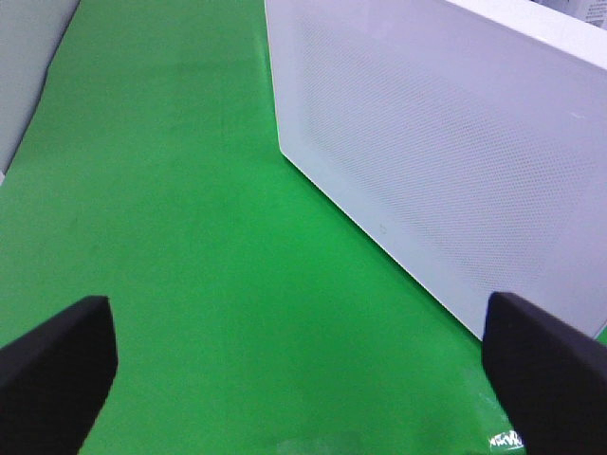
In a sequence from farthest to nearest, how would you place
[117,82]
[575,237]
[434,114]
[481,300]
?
[117,82] > [481,300] > [434,114] > [575,237]

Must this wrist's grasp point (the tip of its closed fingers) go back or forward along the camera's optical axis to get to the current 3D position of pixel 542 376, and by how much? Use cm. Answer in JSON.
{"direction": "back", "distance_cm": 2.4}

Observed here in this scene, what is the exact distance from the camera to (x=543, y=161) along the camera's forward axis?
229 mm

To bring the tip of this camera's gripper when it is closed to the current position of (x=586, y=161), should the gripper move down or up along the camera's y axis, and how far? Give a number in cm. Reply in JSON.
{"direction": "up", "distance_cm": 5.2}

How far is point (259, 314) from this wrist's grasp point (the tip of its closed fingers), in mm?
300

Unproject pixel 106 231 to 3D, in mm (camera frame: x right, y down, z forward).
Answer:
(-201, 26, 486)

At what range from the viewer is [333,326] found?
1.311ft

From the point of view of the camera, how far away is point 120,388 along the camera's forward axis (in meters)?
0.376

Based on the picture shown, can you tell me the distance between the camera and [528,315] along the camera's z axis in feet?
0.343

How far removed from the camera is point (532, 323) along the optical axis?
101 mm

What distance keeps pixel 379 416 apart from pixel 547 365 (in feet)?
0.929

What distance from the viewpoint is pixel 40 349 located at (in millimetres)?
89

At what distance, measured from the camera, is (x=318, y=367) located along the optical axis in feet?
1.237

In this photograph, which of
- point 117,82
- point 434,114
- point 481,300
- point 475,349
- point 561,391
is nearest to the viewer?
point 561,391

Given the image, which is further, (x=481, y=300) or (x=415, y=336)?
(x=415, y=336)

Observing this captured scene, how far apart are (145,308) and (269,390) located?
13.8cm

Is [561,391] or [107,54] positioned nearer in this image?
[561,391]

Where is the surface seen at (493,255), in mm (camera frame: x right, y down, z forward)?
(121, 31, 297)

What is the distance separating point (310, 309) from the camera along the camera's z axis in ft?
1.351

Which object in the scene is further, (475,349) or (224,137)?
(224,137)

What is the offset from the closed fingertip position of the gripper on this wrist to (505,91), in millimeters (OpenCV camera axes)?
(99, -87, 107)

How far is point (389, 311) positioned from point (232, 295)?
5.53 inches

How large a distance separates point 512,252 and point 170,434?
273mm

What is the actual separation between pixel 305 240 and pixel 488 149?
0.239 metres

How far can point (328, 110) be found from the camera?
1.267ft

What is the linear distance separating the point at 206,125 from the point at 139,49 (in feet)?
0.766

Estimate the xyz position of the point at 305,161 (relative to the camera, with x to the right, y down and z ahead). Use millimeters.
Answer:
(4, -46, 471)
